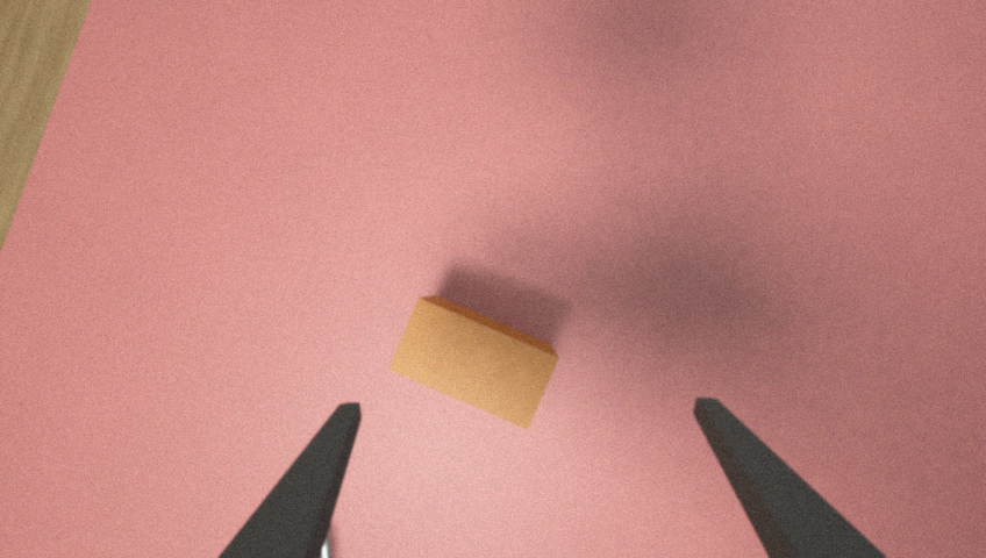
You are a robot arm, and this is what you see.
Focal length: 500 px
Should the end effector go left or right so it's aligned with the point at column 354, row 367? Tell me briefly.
My answer: left.
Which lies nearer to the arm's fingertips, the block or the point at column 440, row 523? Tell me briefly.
The block is nearest.
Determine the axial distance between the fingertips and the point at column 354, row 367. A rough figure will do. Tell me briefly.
Close to 10 cm.
